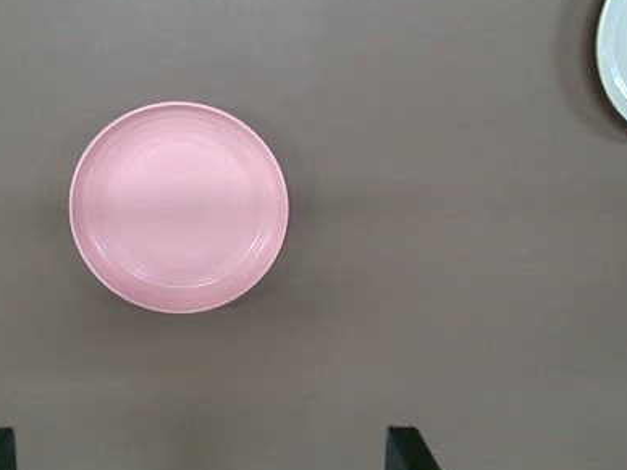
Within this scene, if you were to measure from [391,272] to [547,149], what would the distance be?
0.19m

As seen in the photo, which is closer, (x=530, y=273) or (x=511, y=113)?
(x=511, y=113)

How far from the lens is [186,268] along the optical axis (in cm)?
59.3

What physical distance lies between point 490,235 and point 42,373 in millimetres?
462

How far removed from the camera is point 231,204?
1.911ft

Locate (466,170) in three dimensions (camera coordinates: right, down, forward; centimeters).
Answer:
(14.3, -6.2, 60.9)

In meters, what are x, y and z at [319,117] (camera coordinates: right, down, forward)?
(0.004, -0.108, 0.573)

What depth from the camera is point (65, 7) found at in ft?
1.67

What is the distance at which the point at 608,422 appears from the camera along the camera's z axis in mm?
716

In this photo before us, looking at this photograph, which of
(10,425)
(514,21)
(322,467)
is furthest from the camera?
(322,467)

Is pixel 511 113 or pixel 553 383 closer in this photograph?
pixel 511 113

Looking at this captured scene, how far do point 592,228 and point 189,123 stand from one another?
40.5 cm

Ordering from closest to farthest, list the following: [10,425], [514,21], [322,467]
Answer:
[514,21], [10,425], [322,467]

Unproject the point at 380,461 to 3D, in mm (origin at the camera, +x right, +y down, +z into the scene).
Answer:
(69, 240, 689)

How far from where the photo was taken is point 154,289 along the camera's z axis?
583 millimetres

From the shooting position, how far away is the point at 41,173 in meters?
0.55

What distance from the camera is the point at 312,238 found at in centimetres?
60.6

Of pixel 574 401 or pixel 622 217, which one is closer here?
pixel 622 217

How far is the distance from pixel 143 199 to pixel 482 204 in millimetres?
323

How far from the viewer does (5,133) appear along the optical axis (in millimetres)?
533

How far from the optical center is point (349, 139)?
58.4 cm

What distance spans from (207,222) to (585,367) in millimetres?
423

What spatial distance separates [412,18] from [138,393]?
44.6 centimetres
